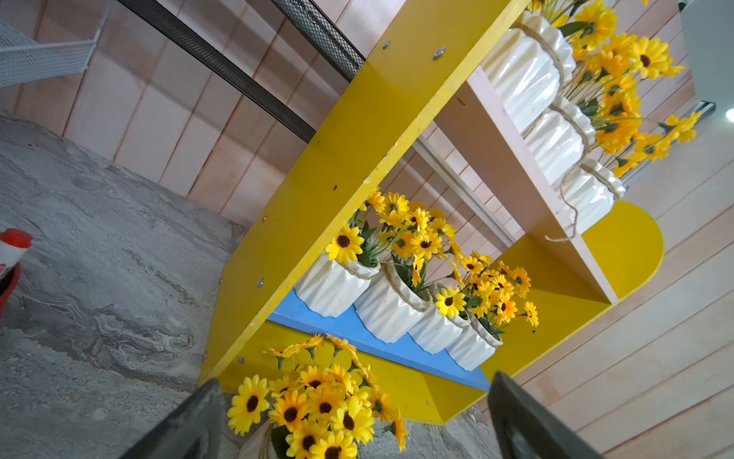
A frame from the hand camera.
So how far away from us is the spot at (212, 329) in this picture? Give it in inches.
Close to 13.9 in.

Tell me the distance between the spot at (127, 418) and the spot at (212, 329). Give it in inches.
4.7 in or so.

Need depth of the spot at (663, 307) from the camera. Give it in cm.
Close to 66.0 cm.

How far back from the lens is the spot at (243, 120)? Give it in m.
That's 0.480 m.

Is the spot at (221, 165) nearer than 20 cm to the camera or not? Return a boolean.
false

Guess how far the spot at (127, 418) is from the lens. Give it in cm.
Maybe 24.1 cm.

